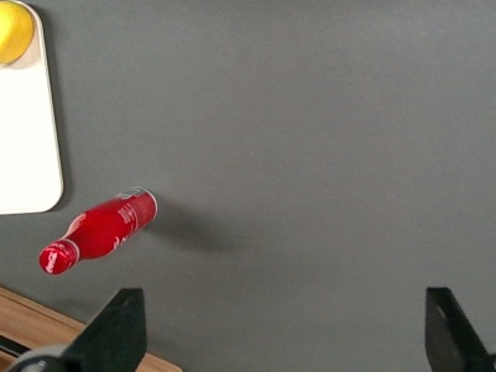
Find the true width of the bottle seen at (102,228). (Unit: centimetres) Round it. Looks like 5 cm.
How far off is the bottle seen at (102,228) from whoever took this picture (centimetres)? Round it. It's about 49 cm away.
